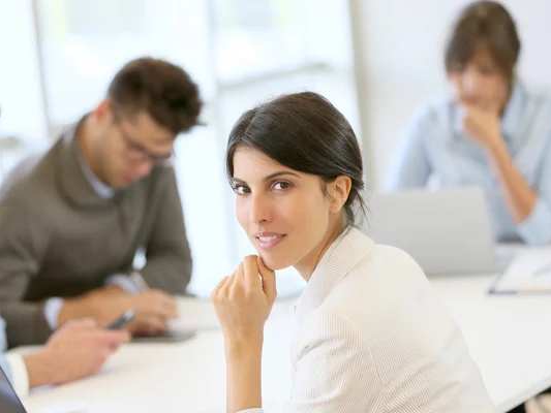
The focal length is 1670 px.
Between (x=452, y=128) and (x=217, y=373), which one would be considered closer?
(x=217, y=373)

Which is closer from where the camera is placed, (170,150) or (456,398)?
(456,398)

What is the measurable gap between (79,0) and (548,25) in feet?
9.40

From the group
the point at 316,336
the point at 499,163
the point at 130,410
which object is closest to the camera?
the point at 316,336

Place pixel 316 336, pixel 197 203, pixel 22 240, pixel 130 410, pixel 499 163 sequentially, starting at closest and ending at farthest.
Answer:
1. pixel 316 336
2. pixel 130 410
3. pixel 22 240
4. pixel 499 163
5. pixel 197 203

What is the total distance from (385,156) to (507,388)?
636cm

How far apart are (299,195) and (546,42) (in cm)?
619

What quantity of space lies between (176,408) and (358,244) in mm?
735

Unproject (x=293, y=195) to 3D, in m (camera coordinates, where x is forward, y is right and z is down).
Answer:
(2.49, 0.03, -0.02)

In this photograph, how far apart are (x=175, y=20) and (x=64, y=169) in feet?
10.2

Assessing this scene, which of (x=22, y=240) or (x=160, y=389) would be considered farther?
(x=22, y=240)

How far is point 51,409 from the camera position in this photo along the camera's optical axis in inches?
126

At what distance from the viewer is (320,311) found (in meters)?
2.39

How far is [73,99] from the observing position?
6.42 meters

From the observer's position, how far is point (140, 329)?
4159 mm

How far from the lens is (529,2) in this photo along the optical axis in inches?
333

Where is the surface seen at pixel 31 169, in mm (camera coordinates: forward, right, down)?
(4481, -656, -99)

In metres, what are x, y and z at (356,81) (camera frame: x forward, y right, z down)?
(9.35, 0.45, -0.70)

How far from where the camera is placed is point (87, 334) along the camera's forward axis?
3732 millimetres

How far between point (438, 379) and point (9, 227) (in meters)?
2.10

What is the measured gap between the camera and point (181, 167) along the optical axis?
25.5ft

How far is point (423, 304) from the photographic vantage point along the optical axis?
261 cm

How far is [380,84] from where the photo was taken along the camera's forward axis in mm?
9323
